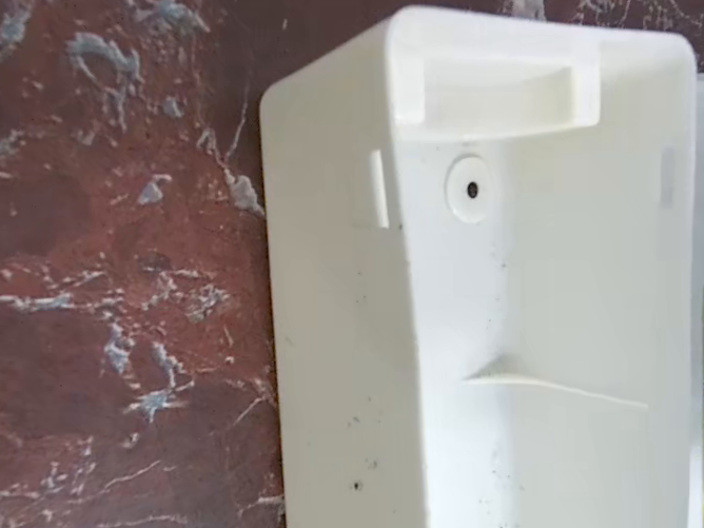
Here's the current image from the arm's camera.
Q: What's the z-distance of the point at [271, 387] from the camera? Tell me briefly.
A: 19.3 centimeters.
Q: What's the z-distance of the point at [157, 169] from the camera? Tell me briefly.
A: Somewhere near 17.5 centimeters.
Q: How much extra depth does the point at [676, 267] have over the point at [363, 351]? Tell me briefly.
A: Around 3.2 centimeters deeper.
Q: Distance, the point at [157, 169] to the point at [271, 387]? Tell me briefly.
A: About 6.2 centimeters.
Q: Please report the distance between the lens and the point at [61, 51]. Tell me briefly.
A: Roughly 16.3 centimeters.
Q: What is the depth value of the point at [245, 355]? Tell me briefly.
A: I'd say 18.9 centimeters.
Q: Please report the distance between the lens and the point at [300, 39]. Tell me briefly.
A: 19.6 centimeters from the camera.
